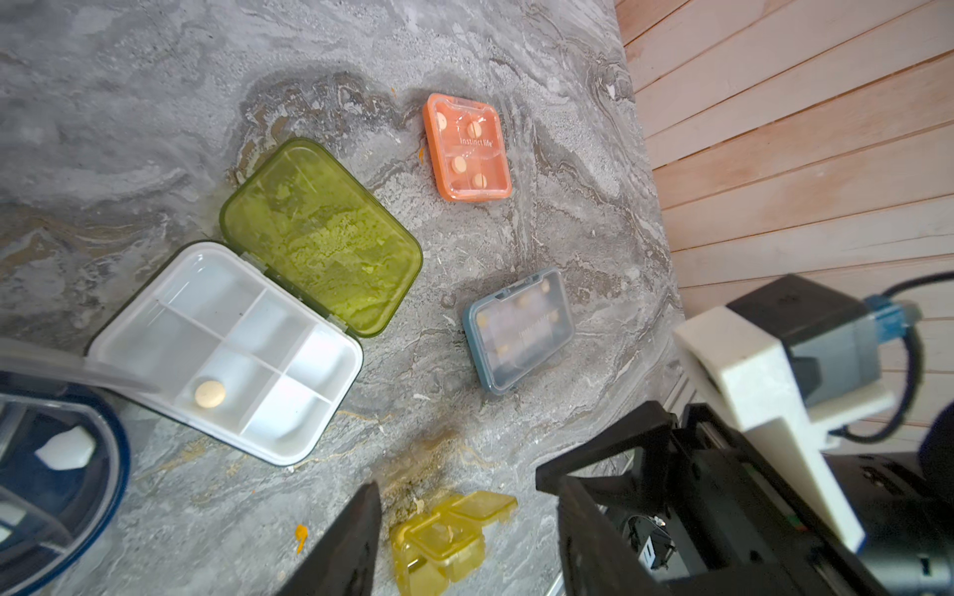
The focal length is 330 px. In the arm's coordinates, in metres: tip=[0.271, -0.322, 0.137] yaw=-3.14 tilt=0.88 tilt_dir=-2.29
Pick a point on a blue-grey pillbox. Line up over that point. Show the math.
Blue-grey pillbox: at (518, 330)
Where the gripper would land: (335, 427)
Gap right in the picture ≈ 0.128 m
Gap up in the picture ≈ 0.056 m
Picture right, in the arm's axes = (cos(yaw), sin(yaw)) = (cos(-3.14), sin(-3.14)) = (-1.000, -0.002)
Picture up, in the arm's axes = (-sin(yaw), cos(yaw)) = (0.002, -1.000)
Move = gap right × picture right + gap up × picture up = 0.128 × (-1.000, -0.002) + 0.056 × (0.002, -1.000) = (-0.128, -0.056) m
Goal = tip + move = (0.271, -0.322) + (-0.128, -0.056) = (0.143, -0.378) m
Distance to move = √((-0.128)² + (-0.056)²) = 0.140 m
Lined up already (within 0.02 m)? 0.140 ≥ 0.02, so no
